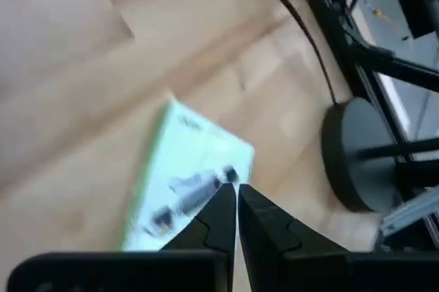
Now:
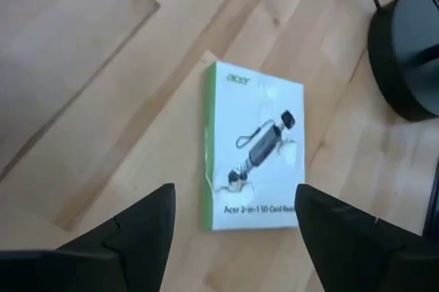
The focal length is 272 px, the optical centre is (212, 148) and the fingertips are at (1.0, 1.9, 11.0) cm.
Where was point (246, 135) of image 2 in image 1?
[181, 177]
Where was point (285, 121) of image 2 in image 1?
[229, 176]
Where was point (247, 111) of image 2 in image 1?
[191, 156]
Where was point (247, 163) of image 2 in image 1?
[176, 207]
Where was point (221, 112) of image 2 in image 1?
[163, 149]
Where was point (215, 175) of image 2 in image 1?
[138, 212]
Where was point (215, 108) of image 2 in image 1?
[158, 144]
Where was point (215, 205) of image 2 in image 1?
[128, 246]
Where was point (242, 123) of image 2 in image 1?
[182, 165]
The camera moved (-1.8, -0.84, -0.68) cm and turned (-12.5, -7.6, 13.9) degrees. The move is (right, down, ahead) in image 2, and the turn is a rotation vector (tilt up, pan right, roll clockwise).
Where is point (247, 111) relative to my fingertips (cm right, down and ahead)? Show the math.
In image 1: (191, 156)
Lens distortion: small
Without the rotation = (191, 156) rotated by (12.5, 7.6, -13.9) degrees = (222, 97)
Shift in x = 222 - 247 = -25 px
Pixels from centre = 222 - 212 = 10 px
Depth = (focal length * move right - pixels from centre * move ahead) / shift = (272 * (-1.8) - 10 * (-0.68)) / (-25) = (-489.6 - (-6.8)) / (-25) = -482.8 / (-25) = 19.3 cm
Right of the camera = (x - centre x) * depth / focal length = (247 - 212) * 19.3 / 272 = 2.5 cm
Down from the camera = (y - centre y) * depth / focal length = (111 - 148) * 19.3 / 272 = -2.6 cm
Offset = (right, down, depth) - fingertips = (2.5, -2.6, 19.3) - (1.0, 1.9, 11.0) = (1.5, -4.5, 8.3) cm
Between the fingers? no
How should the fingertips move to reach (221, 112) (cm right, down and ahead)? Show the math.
In image 1: (163, 149)
Lens distortion: small
Without the rotation = (163, 149) rotated by (12.5, 7.6, -13.9) degrees = (193, 97)
Shift in x = 193 - 221 = -28 px
Pixels from centre = 193 - 212 = -19 px
Depth = (focal length * move right - pixels from centre * move ahead) / shift = (272 * (-1.8) - (-19) * (-0.68)) / (-28) = (-489.6 - 12.92) / (-28) = -502.52 / (-28) = 17.9 cm
Right of the camera = (x - centre x) * depth / focal length = (221 - 212) * 17.9 / 272 = 0.6 cm
Down from the camera = (y - centre y) * depth / focal length = (112 - 148) * 17.9 / 272 = -2.4 cm
Offset = (right, down, depth) - fingertips = (0.6, -2.4, 17.9) - (1.0, 1.9, 11.0) = (-0.4, -4.3, 6.9) cm
Between the fingers? no
